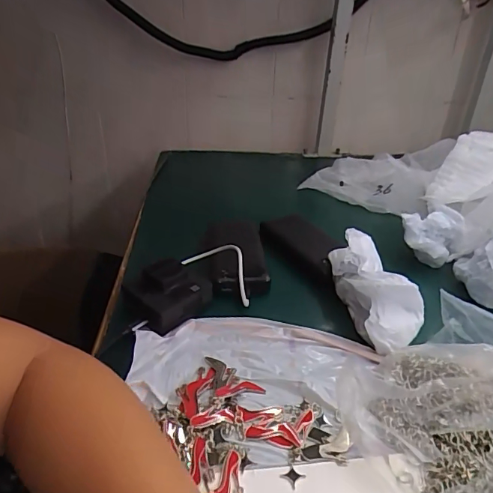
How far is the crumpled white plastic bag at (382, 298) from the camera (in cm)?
47.6
